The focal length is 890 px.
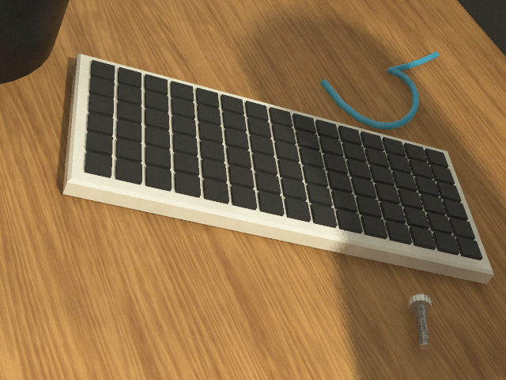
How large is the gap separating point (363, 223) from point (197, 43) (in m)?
0.213

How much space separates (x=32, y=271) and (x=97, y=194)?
0.231 ft

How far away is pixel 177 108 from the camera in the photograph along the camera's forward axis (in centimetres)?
60.8

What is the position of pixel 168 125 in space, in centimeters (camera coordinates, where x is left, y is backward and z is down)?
(5.6, -59.1, -4.3)

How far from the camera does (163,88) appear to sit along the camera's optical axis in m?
0.619

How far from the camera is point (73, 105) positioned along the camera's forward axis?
1.888 ft

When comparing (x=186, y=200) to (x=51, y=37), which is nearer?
(x=186, y=200)

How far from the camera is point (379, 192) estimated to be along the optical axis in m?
0.630

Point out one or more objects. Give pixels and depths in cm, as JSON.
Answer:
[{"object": "bolt", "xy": [420, 309], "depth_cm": 56.9}]

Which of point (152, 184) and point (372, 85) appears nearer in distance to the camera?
point (152, 184)

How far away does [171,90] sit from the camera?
2.044ft

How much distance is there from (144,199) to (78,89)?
98 mm

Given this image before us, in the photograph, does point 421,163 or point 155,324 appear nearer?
point 155,324

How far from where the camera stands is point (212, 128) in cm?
60.7

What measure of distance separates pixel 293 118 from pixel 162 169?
0.453 feet

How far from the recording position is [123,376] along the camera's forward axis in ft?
1.500

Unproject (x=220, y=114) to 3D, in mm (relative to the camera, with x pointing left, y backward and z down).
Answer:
(23, -628, -53)

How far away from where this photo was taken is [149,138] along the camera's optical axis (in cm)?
57.4
